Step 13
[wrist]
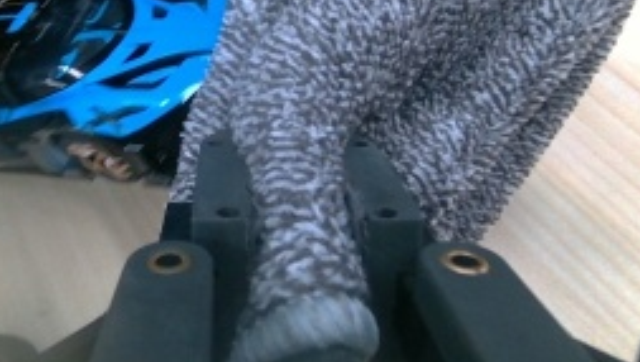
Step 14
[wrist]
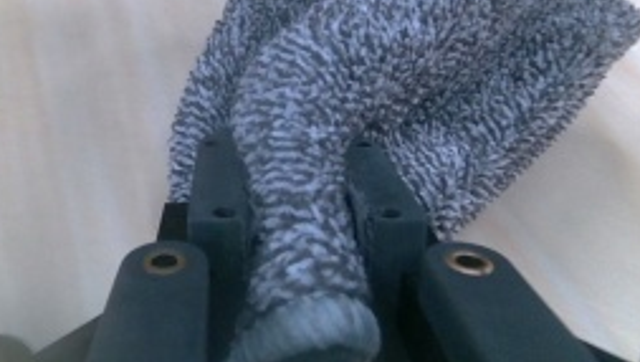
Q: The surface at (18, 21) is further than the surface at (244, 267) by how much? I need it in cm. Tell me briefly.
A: The surface at (18, 21) sits deeper in the scene than the surface at (244, 267), by 13.3 centimeters.
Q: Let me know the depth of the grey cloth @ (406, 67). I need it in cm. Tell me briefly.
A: Looking through the camera, the grey cloth @ (406, 67) is about 10.7 centimeters away.
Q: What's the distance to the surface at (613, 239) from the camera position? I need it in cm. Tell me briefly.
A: From the viewpoint of this photo, the surface at (613, 239) is 16.0 centimeters away.
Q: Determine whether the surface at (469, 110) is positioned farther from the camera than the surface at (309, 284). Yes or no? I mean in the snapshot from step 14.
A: yes
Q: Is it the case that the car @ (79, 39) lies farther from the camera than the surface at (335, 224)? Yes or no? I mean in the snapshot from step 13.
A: yes
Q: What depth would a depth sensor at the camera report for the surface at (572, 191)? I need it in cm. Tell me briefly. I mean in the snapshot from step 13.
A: The surface at (572, 191) lies at roughly 19.8 centimeters from the camera.
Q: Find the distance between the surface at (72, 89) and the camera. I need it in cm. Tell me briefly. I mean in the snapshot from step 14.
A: The surface at (72, 89) has a depth from the camera of 19.3 centimeters.
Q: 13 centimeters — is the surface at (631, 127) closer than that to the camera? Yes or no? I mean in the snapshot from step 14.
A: no
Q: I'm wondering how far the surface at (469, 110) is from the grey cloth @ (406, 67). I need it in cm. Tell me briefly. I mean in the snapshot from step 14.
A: The real-world distance between the grey cloth @ (406, 67) and the surface at (469, 110) is approximately 2.6 centimeters.
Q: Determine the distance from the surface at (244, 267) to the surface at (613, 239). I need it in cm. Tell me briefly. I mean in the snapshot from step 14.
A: The surface at (613, 239) lies at a distance from the surface at (244, 267) of about 11.9 centimeters.
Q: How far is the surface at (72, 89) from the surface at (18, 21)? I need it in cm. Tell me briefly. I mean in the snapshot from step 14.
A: As the crow flies, the surface at (72, 89) to the surface at (18, 21) is 5.2 centimeters.
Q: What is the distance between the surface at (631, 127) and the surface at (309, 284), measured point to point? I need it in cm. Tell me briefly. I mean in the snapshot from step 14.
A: The surface at (631, 127) and the surface at (309, 284) sit about 13.9 centimeters from each other.
